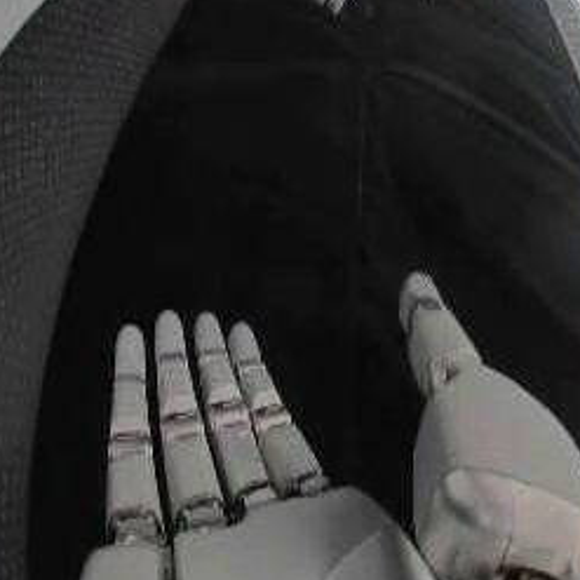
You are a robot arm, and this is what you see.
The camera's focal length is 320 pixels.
Operator: Compute the depth of the spot at (111,69) in camera coordinates. Report lengths in metres. A rough figure will do. Answer in a sentence.
Robot: It's roughly 0.26 meters from the lens.
Operator: what is distance of the spot at (88,109) to the camera
Report lengths in metres. A rough figure will do. Answer in a sentence.
Robot: It's 0.25 meters away.
Operator: Estimate how far the spot at (132,12) lies from the spot at (111,69) in the physical scene. Report lengths in metres. A rough figure will do. Answer in a sentence.
Robot: I get 0.05 meters.
Operator: Is the spot at (71,118) farther from the camera than the spot at (78,196), or is it the other way around? Answer in a sentence.
Robot: The farther one is the spot at (78,196).
Operator: Not the pixel distance, the real one: how far is the spot at (78,196) from the spot at (88,109)? Report lengths in metres. A rough figure will do. Tell me briefly.
Robot: Around 0.07 meters, point to point.
